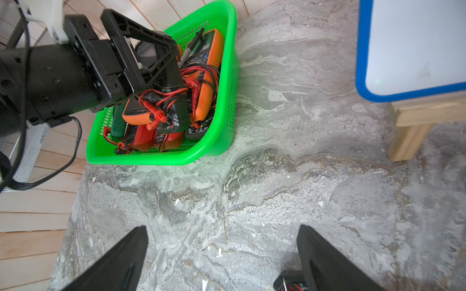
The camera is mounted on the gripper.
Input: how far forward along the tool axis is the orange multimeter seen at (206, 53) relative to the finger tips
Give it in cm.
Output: 25.0 centimetres.
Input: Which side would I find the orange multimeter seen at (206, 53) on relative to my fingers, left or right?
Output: Left.
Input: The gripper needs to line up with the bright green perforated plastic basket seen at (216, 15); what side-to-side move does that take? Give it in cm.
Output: 1.6 centimetres to the left.
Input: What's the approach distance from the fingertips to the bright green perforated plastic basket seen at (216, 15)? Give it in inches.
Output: 11.4 inches.
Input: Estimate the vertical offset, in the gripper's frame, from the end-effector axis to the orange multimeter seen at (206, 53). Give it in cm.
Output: 9.1 centimetres up.
